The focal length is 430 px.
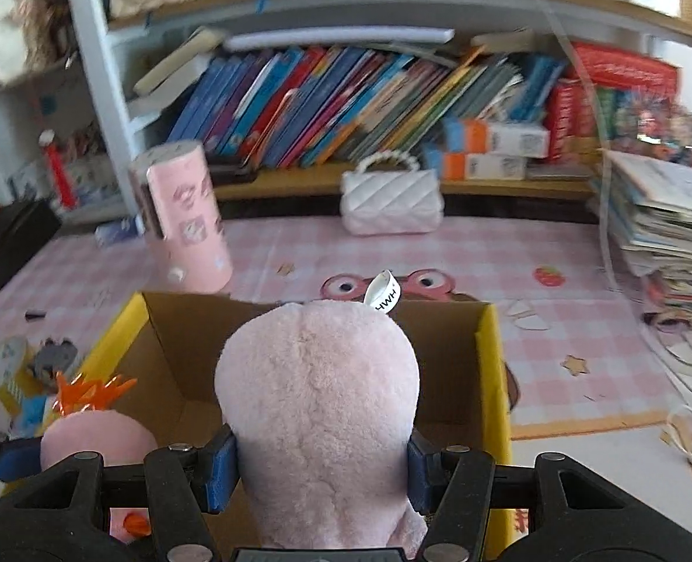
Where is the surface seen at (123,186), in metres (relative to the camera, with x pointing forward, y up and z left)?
(0.607, 0.154, 0.341)

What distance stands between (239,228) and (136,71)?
1.092ft

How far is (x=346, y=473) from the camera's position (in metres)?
0.104

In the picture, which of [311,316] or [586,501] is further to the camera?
[311,316]

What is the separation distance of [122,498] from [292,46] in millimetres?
624

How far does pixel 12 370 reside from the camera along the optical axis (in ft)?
1.094

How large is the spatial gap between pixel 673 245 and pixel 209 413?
0.493 metres

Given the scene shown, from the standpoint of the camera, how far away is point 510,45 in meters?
0.573

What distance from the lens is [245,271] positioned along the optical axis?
0.512 metres

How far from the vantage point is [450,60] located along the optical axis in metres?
0.555

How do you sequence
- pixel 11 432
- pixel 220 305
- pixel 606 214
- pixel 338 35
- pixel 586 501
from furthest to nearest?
pixel 338 35
pixel 606 214
pixel 11 432
pixel 220 305
pixel 586 501

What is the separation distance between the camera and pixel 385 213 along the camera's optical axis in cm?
52.7

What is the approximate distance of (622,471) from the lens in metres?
0.260

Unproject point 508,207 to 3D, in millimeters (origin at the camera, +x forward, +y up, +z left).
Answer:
(604, 110, -238)

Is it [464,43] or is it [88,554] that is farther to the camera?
[464,43]

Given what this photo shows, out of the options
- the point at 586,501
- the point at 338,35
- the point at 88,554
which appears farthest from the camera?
the point at 338,35

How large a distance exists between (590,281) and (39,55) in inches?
32.57

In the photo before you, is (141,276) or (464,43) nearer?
(141,276)

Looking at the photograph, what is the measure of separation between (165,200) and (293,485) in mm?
362

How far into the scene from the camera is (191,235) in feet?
1.414

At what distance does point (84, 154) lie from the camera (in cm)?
76.0

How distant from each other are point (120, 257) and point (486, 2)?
2.151 ft

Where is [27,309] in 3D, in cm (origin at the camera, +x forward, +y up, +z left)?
(49.1, -2.8, 44.2)
